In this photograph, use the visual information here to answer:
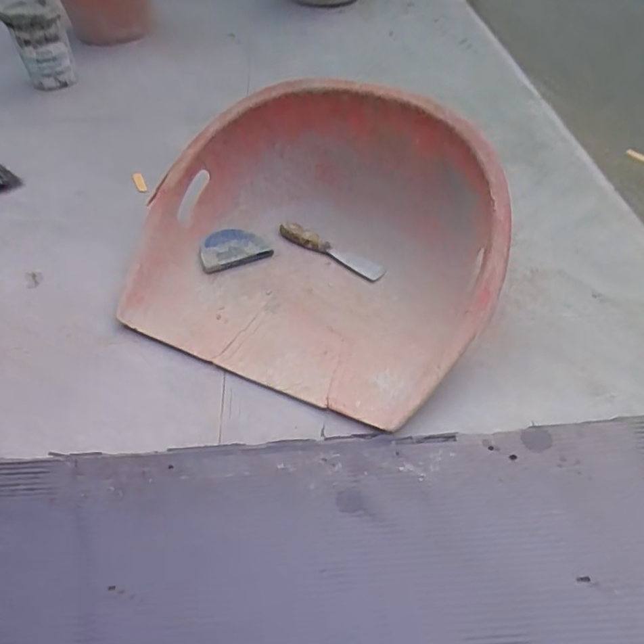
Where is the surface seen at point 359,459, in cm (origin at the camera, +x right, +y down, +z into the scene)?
(3.7, 13.5, 52.6)

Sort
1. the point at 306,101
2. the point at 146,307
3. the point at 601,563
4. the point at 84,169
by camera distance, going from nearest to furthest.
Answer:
1. the point at 601,563
2. the point at 146,307
3. the point at 306,101
4. the point at 84,169

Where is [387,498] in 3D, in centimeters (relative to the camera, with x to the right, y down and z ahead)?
(6.1, 16.3, 49.8)

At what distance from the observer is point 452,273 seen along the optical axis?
2.184ft

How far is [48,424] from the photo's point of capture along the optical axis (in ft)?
1.857

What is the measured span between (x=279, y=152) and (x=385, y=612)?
2.017 feet

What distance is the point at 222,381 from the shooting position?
60.3 centimetres

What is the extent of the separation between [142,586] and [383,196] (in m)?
0.581

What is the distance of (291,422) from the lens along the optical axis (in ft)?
1.824

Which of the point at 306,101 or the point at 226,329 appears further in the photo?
the point at 306,101

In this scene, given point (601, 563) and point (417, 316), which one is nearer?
point (601, 563)

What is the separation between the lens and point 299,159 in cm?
80.3

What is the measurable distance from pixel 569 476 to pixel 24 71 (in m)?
1.190

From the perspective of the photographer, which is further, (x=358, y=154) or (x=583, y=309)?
(x=358, y=154)

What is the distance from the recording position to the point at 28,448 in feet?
1.765

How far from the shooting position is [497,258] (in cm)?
59.4

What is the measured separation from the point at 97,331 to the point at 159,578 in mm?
308

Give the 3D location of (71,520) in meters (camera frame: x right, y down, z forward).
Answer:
(-0.229, 0.181, 0.491)

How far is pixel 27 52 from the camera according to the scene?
1032 mm

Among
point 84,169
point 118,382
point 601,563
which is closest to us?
point 601,563

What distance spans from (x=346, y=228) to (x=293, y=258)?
0.098 metres

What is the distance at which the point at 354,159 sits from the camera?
0.816m

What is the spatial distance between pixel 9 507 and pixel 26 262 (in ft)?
1.255
